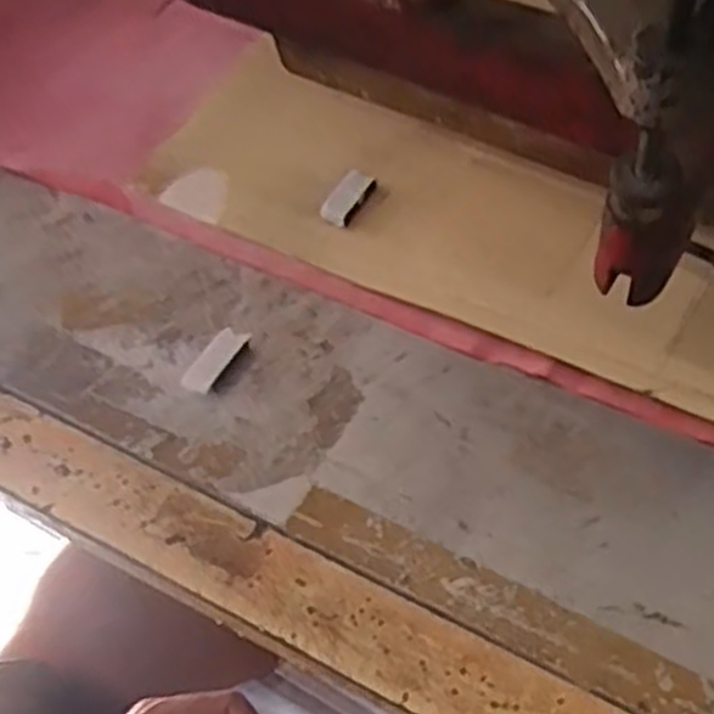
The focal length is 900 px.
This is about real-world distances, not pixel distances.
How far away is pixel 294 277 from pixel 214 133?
9.4cm

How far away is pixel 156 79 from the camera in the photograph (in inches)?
19.54

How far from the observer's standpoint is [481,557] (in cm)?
31.9

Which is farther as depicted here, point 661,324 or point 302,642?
point 661,324

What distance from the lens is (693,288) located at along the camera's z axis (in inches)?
14.20

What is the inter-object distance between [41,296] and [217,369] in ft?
0.29

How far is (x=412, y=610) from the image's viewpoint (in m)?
0.31

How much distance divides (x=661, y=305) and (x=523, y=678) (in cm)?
16.1

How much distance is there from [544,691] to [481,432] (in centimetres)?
10.5

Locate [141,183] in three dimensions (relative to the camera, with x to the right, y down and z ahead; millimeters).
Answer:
(-93, -74, 448)

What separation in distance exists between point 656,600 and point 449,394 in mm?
116

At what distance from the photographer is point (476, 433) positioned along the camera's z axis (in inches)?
13.75

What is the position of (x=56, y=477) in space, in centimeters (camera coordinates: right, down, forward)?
(-11.4, 4.9, 37.1)

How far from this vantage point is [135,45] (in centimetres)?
51.3

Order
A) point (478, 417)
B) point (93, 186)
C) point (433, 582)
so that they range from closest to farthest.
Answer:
point (433, 582), point (478, 417), point (93, 186)

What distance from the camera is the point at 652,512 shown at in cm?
31.7

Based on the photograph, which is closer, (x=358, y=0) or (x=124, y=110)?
(x=358, y=0)

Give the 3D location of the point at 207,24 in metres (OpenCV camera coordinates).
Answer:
(-0.071, -0.164, 0.515)

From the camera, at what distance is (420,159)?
43.8 centimetres

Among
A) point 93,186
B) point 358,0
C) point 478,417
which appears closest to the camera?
point 478,417

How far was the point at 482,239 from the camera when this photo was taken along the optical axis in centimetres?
40.5

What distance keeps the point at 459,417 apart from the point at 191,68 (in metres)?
0.25

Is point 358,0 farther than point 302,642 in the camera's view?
Yes
